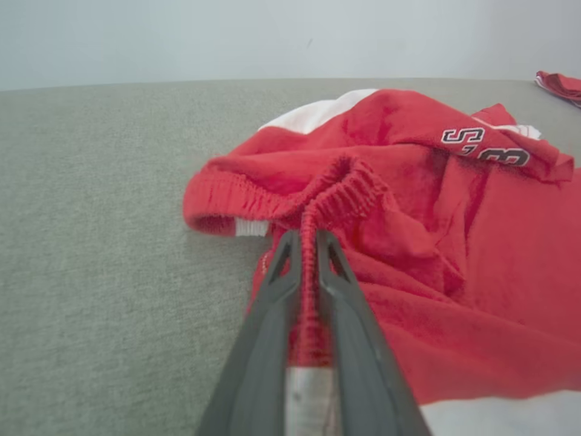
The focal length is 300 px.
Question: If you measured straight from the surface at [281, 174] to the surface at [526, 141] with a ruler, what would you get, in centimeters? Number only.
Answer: 16.4

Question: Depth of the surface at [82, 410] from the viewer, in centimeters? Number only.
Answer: 10.4

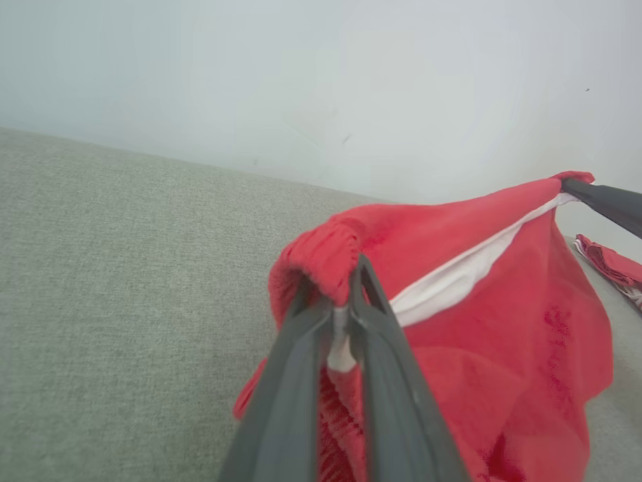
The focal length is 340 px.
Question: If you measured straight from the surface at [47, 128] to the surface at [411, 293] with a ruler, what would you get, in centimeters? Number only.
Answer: 48.8

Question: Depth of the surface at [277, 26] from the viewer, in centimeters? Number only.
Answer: 40.3

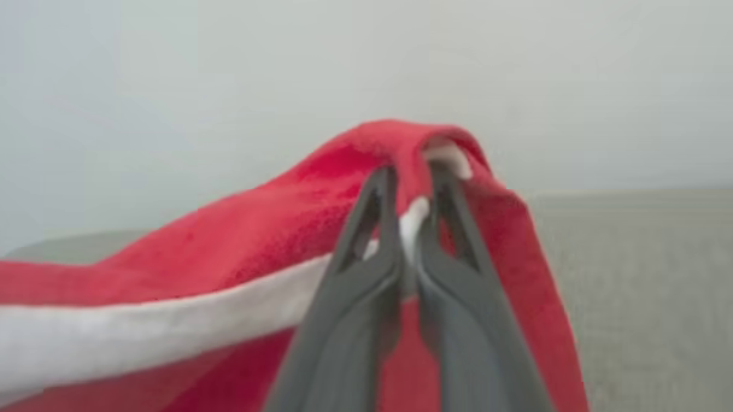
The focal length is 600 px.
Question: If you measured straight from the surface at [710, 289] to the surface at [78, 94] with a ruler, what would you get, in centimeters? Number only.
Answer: 70.7

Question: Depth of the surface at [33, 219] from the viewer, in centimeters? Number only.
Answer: 88.9

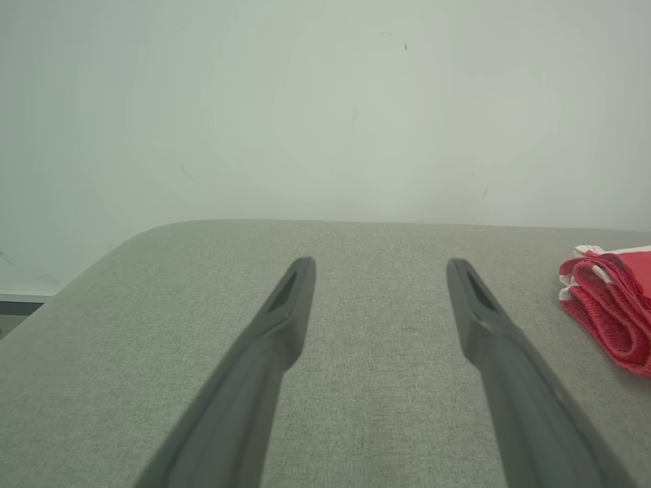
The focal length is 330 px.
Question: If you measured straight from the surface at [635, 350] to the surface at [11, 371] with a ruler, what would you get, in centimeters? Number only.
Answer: 48.0

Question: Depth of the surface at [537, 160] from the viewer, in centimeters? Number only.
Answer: 59.6

